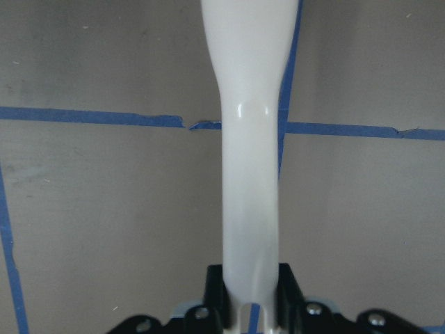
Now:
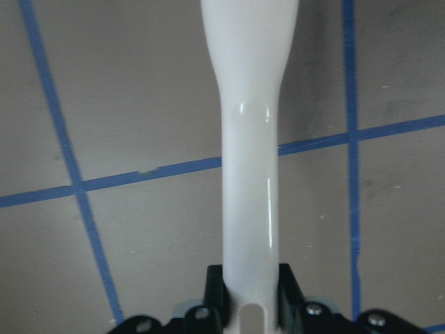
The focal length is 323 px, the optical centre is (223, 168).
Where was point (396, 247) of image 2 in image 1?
[55, 246]
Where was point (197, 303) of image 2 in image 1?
on the gripper
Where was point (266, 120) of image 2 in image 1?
moved
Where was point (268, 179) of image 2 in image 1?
moved
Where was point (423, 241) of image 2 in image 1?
[85, 246]
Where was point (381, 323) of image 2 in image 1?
on the gripper
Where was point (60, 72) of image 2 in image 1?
out of view
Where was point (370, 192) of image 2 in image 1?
[15, 180]
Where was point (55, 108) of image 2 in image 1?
out of view
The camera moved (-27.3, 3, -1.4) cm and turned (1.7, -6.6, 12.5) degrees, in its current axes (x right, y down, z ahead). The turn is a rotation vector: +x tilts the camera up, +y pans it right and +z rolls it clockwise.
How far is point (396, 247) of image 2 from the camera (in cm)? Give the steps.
Match in image 1: (55, 246)
Lens distortion: small
Corrected for the turn = (55, 246) rotated by (-1.7, 6.6, -12.5) degrees = (119, 282)
Parallax in x = 119 − 396 = -277 px
Pixels from centre = 119 − 223 = -104 px
Depth = (focal length × move right − pixels from centre × move ahead) / parallax = (323 × (-27.3) − (-104) × (-1.4)) / (-277) = (-8817.9 − 145.6) / (-277) = -8963.5 / (-277) = 32.4 cm
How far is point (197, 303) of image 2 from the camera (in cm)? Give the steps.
Match in image 1: it moves with the camera, so can't triangulate
Depth ≈ 12.3 cm
